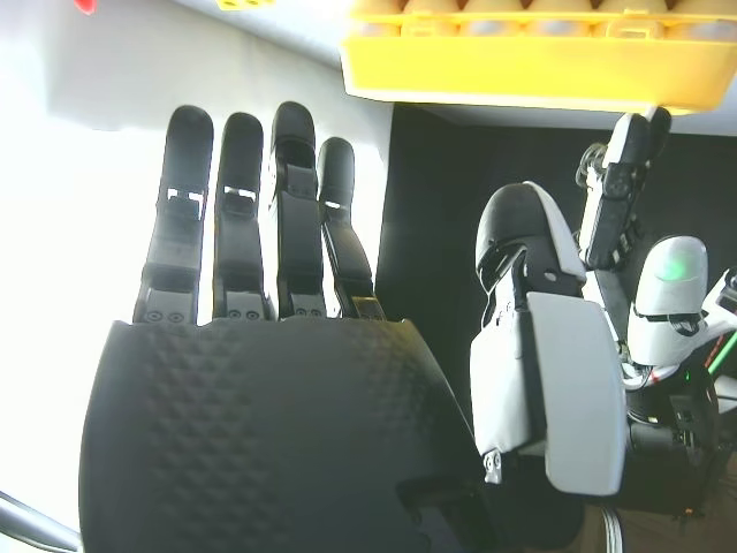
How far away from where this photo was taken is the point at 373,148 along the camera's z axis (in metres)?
0.606

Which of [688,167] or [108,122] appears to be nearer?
[108,122]

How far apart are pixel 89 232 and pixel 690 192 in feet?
2.805

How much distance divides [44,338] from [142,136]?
8.68 inches

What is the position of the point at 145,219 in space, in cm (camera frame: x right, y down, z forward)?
(-24.1, -7.2, 38.1)

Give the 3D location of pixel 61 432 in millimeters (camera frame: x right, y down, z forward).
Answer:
(-318, 149, 358)

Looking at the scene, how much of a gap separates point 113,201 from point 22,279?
0.107 metres

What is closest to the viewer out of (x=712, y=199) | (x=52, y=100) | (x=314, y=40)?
(x=52, y=100)

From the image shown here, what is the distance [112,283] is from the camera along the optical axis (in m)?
0.369

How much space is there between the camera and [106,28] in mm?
327

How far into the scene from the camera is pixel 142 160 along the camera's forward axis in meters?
0.370

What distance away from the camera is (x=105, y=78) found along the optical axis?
33.4 cm

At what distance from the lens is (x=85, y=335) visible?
35.9 centimetres

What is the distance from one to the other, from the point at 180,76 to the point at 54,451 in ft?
1.348

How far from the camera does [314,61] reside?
0.499 m

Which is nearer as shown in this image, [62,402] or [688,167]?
[62,402]

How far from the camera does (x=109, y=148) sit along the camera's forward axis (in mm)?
348

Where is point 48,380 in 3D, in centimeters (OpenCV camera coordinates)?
(-31.7, 9.2, 34.4)

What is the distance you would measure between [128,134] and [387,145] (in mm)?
391

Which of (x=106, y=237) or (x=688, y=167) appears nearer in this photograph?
(x=106, y=237)

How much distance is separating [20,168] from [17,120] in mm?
41

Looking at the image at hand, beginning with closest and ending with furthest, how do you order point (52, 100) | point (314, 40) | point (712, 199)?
point (52, 100)
point (314, 40)
point (712, 199)

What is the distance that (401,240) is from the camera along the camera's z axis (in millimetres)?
674
